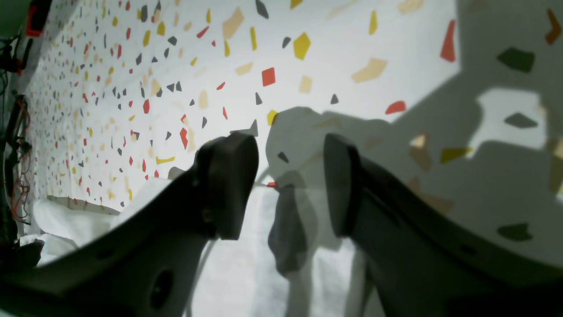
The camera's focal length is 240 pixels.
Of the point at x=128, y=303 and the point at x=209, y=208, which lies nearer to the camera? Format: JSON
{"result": "point at x=128, y=303"}
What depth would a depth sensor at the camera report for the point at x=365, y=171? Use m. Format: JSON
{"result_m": 0.083}
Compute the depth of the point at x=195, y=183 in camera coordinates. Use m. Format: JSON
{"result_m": 0.082}
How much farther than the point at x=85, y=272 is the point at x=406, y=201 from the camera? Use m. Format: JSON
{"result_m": 0.021}
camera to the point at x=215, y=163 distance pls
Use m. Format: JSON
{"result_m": 0.083}
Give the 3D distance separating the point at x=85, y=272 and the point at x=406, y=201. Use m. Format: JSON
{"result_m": 0.079}
